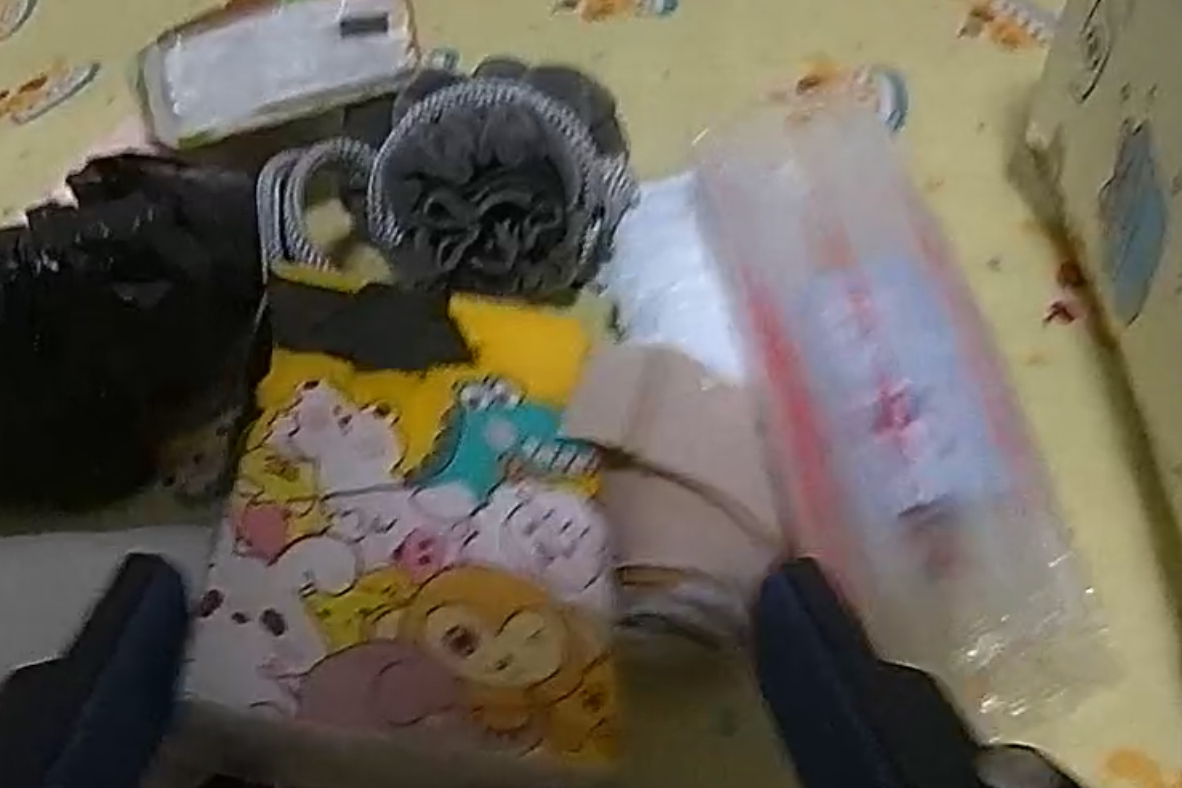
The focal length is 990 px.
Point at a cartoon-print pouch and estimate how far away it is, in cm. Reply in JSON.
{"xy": [401, 635], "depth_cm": 10.6}
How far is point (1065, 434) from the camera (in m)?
0.146
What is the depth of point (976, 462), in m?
0.118
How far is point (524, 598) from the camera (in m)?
0.111
